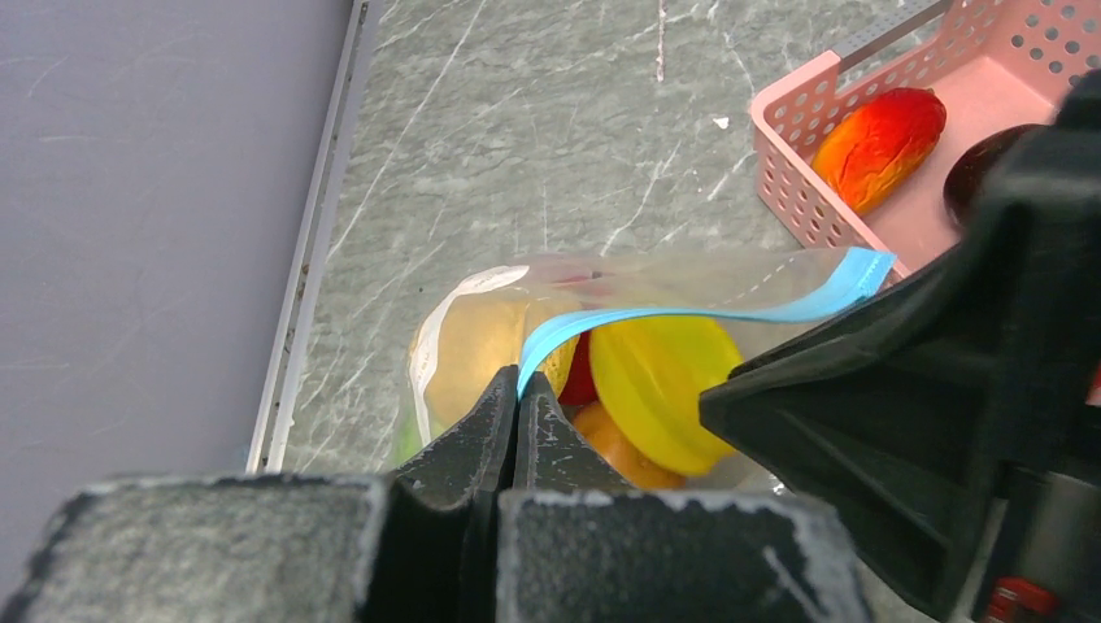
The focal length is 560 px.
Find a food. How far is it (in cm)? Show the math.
Location: (873, 149)
Edges: (854, 112), (911, 171)
Apparent span = √((911 − 854)² + (171 − 112)²) = 82 px
Real span ≈ 5.0 cm
Depth = focal length × real span ÷ apparent span = 560 × 5.0 ÷ 82 = 34.1 cm
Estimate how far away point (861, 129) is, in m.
0.343
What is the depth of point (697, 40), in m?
0.461
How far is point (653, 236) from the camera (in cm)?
40.6
